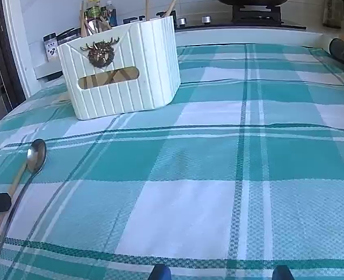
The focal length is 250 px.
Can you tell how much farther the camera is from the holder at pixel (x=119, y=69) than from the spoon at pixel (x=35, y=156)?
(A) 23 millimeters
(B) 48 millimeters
B
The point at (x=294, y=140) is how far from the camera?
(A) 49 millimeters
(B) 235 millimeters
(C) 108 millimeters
B
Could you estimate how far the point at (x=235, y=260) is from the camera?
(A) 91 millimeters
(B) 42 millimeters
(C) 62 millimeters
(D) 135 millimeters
D
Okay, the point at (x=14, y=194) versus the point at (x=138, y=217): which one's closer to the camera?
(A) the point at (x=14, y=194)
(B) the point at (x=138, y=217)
B
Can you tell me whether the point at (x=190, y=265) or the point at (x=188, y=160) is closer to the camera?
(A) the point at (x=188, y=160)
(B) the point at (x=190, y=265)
B
